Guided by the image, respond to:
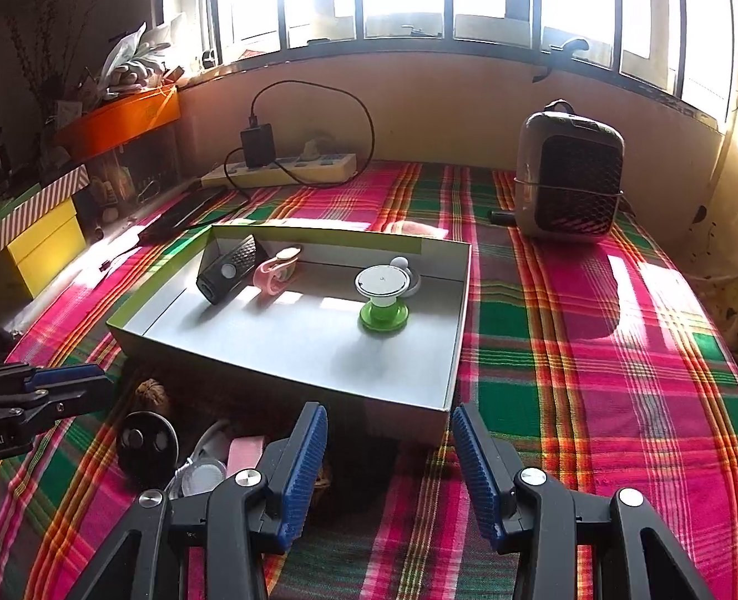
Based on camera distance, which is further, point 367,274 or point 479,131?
point 479,131

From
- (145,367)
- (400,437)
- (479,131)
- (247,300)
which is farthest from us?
(479,131)

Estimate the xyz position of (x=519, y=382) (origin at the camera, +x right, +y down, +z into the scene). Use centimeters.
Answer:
(8.9, 4.8, 18.5)

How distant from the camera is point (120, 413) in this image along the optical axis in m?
0.180

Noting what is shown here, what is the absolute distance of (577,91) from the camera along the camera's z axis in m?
0.389

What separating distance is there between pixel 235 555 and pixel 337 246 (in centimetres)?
24.7

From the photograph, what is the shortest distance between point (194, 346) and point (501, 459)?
218 millimetres

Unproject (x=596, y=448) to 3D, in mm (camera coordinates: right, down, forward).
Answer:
(124, 79, 143)

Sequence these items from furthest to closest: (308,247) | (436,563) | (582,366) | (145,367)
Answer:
(308,247)
(145,367)
(582,366)
(436,563)

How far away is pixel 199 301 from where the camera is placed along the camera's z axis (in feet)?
0.871

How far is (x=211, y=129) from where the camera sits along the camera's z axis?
0.574m

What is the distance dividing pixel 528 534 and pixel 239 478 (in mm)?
71

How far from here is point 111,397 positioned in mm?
147

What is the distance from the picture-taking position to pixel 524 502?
0.065m

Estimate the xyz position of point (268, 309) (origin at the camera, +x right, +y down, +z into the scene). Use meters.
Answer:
(-0.075, 0.007, 0.250)

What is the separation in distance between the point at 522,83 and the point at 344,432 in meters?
0.536

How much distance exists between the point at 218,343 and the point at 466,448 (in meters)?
0.191

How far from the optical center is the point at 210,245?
305 mm

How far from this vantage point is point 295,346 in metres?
0.220

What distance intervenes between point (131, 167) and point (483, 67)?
617mm

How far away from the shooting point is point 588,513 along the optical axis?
0.058m

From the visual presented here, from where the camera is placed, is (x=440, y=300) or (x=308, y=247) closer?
(x=440, y=300)

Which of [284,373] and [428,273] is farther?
[428,273]
